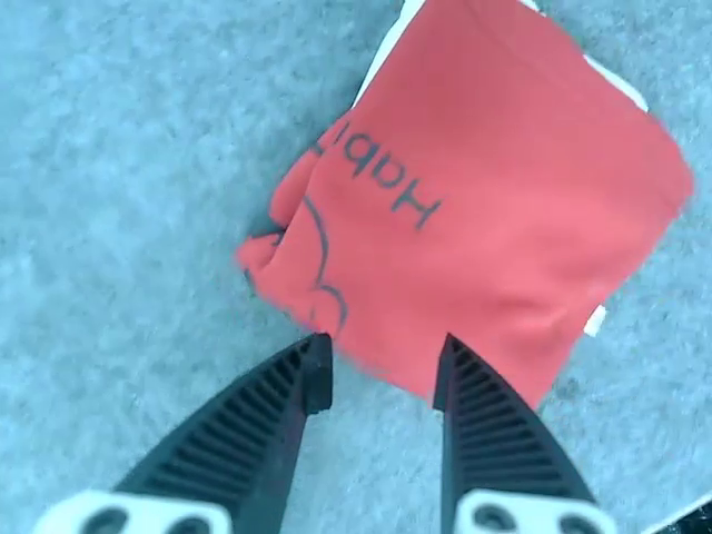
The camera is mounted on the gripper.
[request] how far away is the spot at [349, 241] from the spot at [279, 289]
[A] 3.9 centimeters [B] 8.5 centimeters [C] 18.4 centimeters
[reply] A
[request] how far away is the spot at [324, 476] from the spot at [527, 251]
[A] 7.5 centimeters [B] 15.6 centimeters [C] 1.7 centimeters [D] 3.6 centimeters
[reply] B
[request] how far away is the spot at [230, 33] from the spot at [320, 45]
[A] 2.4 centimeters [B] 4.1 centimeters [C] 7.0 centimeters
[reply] B
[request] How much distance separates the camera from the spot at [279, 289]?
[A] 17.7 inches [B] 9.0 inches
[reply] B
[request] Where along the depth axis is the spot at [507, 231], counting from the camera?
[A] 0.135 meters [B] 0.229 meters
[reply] B
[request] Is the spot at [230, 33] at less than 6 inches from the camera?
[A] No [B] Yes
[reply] A
